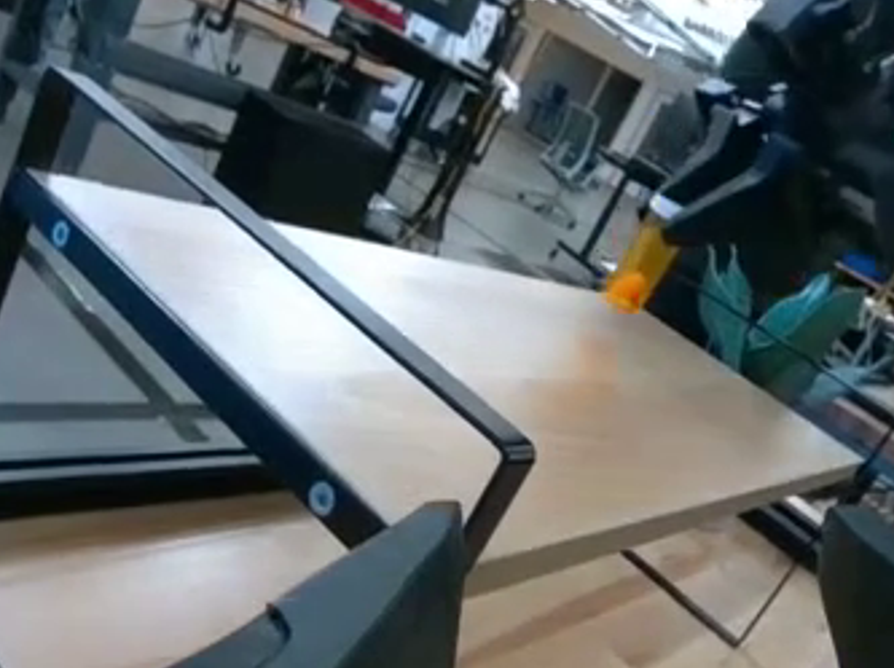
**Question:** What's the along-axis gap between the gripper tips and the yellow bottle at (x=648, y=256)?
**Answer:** About 384 mm.

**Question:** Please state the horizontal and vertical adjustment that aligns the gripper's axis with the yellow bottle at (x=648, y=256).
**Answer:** Right by 26 mm, then down by 36 mm.

